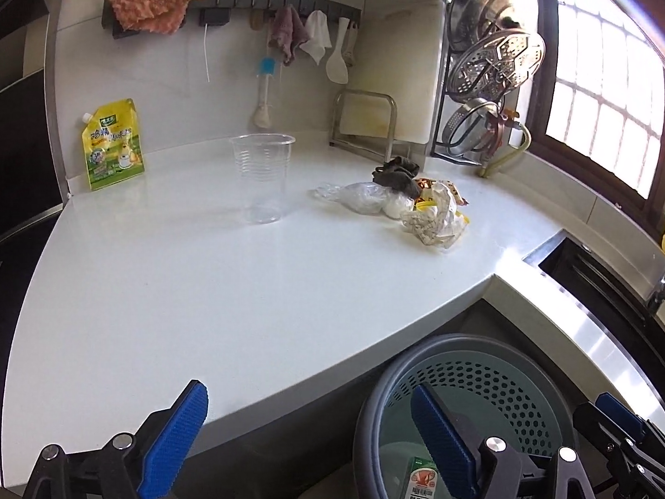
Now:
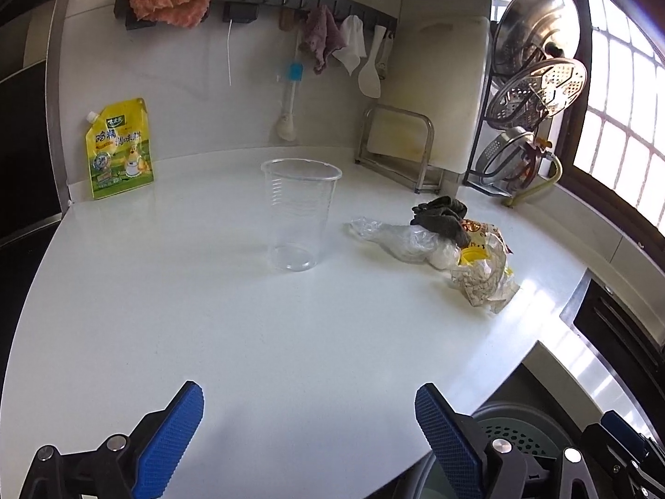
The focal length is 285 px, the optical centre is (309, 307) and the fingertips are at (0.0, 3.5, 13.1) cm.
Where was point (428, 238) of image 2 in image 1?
[380, 191]
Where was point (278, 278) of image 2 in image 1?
[250, 230]
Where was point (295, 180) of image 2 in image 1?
[258, 148]
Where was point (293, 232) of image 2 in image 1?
[262, 196]
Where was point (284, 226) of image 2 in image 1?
[255, 192]
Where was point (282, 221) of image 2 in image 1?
[253, 188]
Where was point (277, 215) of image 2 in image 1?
[249, 183]
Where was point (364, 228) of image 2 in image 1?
[328, 191]
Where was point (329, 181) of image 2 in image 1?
[284, 146]
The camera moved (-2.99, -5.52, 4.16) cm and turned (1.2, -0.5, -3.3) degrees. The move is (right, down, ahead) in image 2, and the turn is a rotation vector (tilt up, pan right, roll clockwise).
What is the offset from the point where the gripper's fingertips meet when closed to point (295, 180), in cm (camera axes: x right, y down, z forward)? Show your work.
In image 1: (258, 148)
Lens distortion: too large to triangulate
Depth ~ 20.1 cm
Right of the camera ~ -1.1 cm
Down from the camera ~ -9.6 cm
Offset = (right, down, depth) - fingertips = (-1.1, -9.6, 20.1) - (0.0, 3.5, 13.1) = (-1.1, -13.1, 7.0) cm
Between the fingers? no
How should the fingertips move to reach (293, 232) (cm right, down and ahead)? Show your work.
In image 1: (262, 196)
Lens distortion: too large to triangulate
Depth ~ 24.1 cm
Right of the camera ~ -1.4 cm
Down from the camera ~ -6.5 cm
Offset = (right, down, depth) - fingertips = (-1.4, -6.5, 24.1) - (0.0, 3.5, 13.1) = (-1.4, -10.0, 11.0) cm
Between the fingers? no
